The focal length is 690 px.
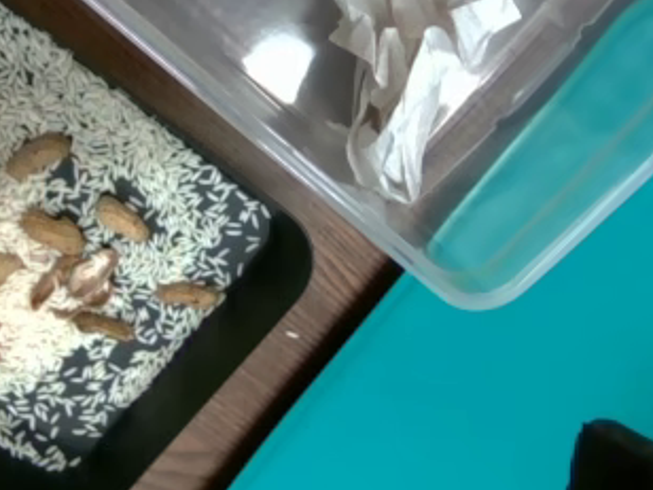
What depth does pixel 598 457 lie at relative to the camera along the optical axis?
0.315ft

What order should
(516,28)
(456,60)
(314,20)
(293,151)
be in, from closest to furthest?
(293,151) → (456,60) → (314,20) → (516,28)

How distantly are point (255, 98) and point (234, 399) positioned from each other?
14.8cm

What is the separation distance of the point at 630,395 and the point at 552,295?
8.1cm

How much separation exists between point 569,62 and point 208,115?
0.15m

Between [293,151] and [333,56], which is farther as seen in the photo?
[333,56]

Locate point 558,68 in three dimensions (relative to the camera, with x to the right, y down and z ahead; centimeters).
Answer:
(9.8, -7.5, 30.2)

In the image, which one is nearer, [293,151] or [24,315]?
[293,151]

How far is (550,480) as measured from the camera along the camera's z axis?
398 mm

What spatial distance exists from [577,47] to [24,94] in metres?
0.23

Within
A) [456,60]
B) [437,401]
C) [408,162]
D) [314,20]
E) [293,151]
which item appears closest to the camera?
[293,151]

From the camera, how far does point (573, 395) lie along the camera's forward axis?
380 mm

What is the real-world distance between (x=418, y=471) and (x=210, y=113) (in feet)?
0.71

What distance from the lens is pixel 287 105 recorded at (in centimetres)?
28.6

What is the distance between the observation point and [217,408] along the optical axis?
336 millimetres

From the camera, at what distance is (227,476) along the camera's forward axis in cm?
35.1

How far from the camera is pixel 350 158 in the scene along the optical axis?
0.25 meters

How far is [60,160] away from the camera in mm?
270

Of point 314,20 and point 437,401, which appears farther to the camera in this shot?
point 437,401

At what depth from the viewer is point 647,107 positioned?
0.22 meters

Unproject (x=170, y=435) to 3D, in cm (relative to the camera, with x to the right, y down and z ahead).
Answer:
(-6.9, 8.3, 30.1)

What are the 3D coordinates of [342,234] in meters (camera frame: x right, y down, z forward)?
(0.006, -0.005, 0.318)

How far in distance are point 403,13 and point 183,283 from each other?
14.8cm
